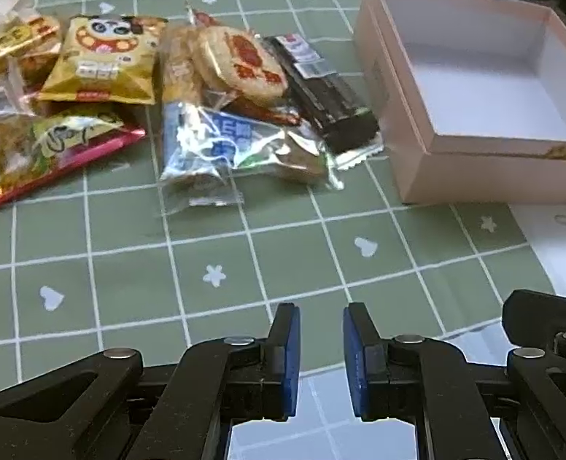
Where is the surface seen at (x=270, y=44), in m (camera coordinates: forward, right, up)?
(0.456, -0.012, 0.161)

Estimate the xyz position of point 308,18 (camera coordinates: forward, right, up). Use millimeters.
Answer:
(498, 24, 203)

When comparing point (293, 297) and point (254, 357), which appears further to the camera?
point (293, 297)

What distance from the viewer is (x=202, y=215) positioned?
13.90 inches

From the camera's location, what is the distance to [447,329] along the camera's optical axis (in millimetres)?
328

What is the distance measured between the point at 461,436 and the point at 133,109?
14.33 inches

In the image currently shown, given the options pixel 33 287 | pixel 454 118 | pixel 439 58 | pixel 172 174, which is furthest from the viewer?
pixel 439 58

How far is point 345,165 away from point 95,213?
18.0cm

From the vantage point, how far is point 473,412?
2.96 inches

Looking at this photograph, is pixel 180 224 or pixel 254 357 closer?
pixel 254 357

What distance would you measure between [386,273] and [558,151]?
0.153 meters

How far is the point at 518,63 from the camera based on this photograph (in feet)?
1.673

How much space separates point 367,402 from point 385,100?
33.6 cm

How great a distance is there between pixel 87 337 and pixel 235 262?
3.99 inches

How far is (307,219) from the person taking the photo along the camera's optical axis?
0.362m

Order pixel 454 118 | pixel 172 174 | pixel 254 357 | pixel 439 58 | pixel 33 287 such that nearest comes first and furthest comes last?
1. pixel 254 357
2. pixel 33 287
3. pixel 172 174
4. pixel 454 118
5. pixel 439 58

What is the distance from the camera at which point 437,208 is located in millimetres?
383

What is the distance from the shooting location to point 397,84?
379 millimetres

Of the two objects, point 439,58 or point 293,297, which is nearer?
point 293,297

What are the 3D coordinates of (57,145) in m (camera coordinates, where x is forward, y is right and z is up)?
(0.351, -0.156, 0.056)

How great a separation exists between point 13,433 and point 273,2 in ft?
1.665

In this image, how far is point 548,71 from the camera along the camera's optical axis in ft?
1.591

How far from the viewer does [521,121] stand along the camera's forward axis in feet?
1.503
